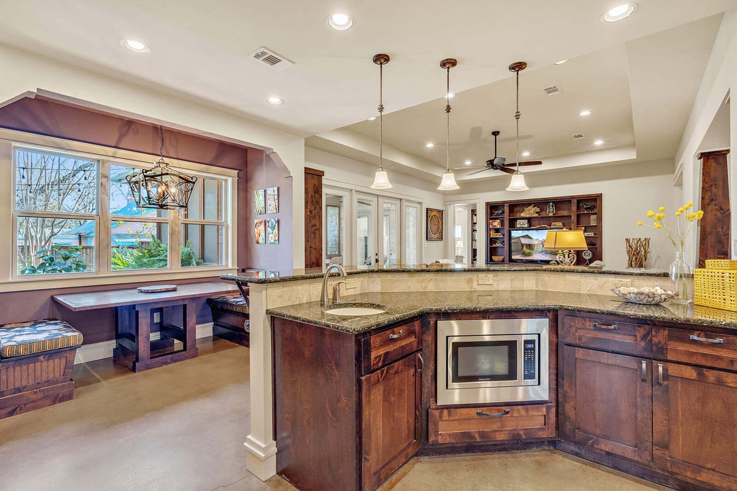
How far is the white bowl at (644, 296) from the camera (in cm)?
211.3
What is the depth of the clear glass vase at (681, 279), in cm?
218.0
